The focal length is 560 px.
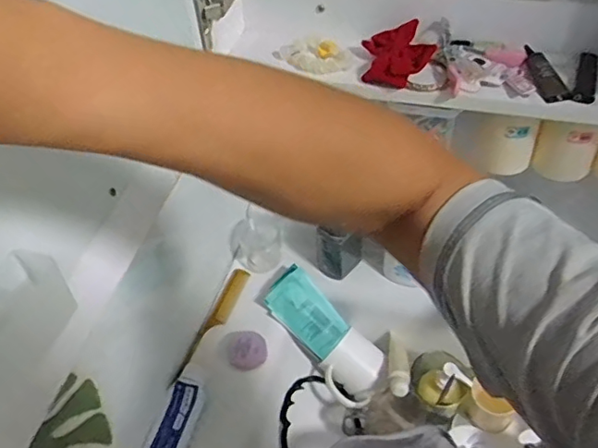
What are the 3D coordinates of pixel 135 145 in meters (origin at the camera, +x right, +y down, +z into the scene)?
(-0.061, -0.029, 0.209)

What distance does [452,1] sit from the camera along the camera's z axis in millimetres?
597

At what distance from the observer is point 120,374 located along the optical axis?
674 mm

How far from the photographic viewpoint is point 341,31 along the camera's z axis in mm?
655

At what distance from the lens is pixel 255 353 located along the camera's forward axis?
753mm

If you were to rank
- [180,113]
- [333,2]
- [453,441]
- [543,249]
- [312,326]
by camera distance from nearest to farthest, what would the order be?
1. [180,113]
2. [543,249]
3. [333,2]
4. [453,441]
5. [312,326]

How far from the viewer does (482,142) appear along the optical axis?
629 millimetres

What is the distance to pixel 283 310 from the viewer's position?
0.813 meters

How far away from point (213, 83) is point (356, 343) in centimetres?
68.8

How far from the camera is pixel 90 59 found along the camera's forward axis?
18.7cm

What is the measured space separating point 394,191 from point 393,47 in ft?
1.216

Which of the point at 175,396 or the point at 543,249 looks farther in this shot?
the point at 175,396

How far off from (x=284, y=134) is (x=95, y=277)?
0.245 meters

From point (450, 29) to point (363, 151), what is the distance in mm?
425

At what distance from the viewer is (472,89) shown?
0.568m

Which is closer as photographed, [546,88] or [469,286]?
[469,286]

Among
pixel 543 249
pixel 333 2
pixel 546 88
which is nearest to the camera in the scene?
pixel 543 249

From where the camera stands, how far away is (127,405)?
0.674 metres

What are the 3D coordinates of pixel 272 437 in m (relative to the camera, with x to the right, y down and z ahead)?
(-0.037, 0.297, 0.772)

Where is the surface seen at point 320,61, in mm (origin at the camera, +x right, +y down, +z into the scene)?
(23, -178, 613)

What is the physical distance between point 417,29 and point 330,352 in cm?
47.1

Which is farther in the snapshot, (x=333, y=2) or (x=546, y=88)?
(x=333, y=2)

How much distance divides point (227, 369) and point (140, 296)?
165 millimetres
